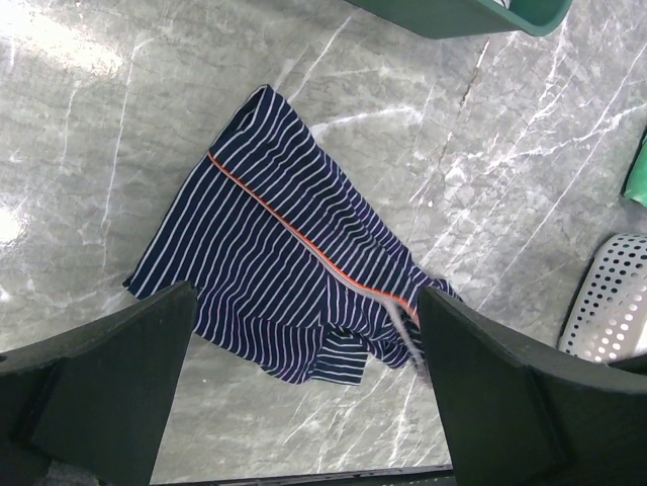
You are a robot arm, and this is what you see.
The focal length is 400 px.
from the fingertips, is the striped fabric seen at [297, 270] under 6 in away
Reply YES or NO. YES
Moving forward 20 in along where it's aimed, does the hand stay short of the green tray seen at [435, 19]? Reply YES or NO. NO
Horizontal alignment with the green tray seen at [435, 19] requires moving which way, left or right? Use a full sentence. The green tray seen at [435, 19] lies to the gripper's right.
